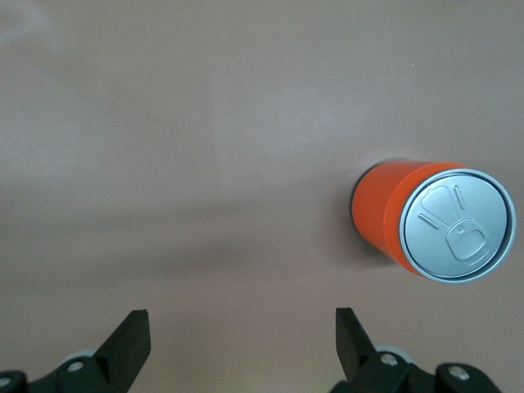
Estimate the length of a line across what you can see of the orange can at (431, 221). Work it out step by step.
Actual size ≈ 16.4 cm
Opposite edges: (415, 272), (451, 162)
Size in the image = √((451 − 415)² + (272 − 162)²) = 116 px
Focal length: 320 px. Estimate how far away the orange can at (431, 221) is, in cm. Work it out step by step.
Depth = focal length × actual size / size in the image = 320 × 16.4 / 116 = 45.2 cm
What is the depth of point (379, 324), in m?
0.68
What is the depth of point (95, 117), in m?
0.61
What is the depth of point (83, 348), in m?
0.68
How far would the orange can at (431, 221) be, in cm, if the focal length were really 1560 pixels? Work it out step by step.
Depth = focal length × actual size / size in the image = 1560 × 16.4 / 116 = 220.6 cm
